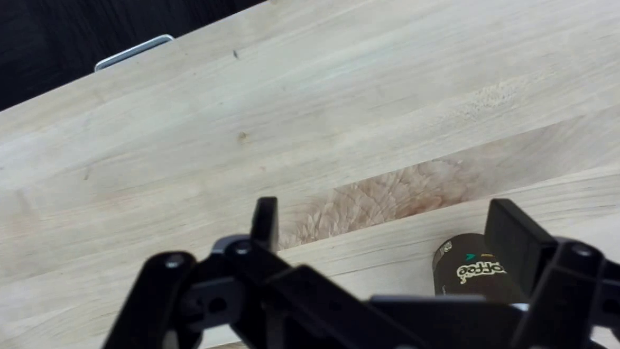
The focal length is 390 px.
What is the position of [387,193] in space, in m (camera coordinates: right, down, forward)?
(0.063, 0.016, 0.319)

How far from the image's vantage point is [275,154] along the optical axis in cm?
31.8

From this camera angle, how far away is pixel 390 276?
0.345 m

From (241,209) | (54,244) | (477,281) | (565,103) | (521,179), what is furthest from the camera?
(54,244)

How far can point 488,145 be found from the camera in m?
0.296

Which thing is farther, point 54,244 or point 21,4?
point 21,4

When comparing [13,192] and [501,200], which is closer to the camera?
[501,200]

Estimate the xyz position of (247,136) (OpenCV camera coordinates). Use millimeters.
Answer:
(-51, -31, 316)

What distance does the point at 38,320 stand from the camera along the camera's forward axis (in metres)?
0.411

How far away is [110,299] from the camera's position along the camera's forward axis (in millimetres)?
391

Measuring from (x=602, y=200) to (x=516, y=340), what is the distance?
0.294m

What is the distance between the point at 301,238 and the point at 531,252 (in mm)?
230

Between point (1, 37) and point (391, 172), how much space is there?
4.803ft

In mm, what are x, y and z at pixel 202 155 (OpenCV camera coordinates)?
(-90, -16, 326)

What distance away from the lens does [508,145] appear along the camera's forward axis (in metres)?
0.294

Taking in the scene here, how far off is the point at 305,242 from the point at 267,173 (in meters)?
0.071

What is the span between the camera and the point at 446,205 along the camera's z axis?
317 mm

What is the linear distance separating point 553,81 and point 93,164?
1.225ft

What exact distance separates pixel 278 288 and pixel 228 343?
34.3 cm

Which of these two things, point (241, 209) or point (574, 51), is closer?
point (574, 51)

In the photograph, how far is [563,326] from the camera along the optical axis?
0.078 m

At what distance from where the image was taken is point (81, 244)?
371 mm

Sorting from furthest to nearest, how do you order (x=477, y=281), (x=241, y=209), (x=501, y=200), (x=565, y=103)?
(x=241, y=209), (x=565, y=103), (x=477, y=281), (x=501, y=200)
